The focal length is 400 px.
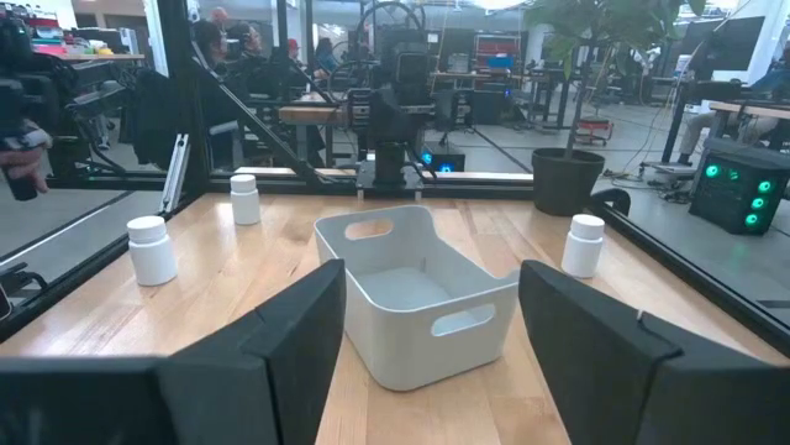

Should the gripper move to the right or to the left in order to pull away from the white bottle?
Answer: right
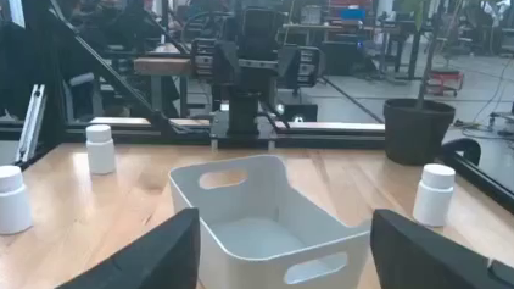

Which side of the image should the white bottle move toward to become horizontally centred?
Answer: left
